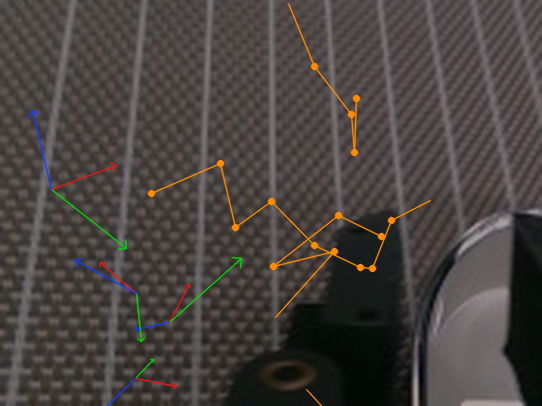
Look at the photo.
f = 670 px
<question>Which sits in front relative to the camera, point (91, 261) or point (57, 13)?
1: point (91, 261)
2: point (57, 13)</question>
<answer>1</answer>
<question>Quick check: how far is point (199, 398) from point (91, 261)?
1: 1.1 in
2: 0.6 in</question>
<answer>1</answer>
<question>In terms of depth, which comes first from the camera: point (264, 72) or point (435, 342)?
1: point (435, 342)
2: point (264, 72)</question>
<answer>1</answer>
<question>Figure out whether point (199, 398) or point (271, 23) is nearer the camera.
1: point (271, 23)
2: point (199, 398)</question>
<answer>2</answer>
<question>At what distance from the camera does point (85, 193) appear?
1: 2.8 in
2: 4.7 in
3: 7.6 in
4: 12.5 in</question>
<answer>2</answer>
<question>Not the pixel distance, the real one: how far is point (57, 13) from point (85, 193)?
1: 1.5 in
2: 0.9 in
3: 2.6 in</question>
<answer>1</answer>
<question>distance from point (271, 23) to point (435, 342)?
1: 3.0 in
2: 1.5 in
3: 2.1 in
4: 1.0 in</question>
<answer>1</answer>
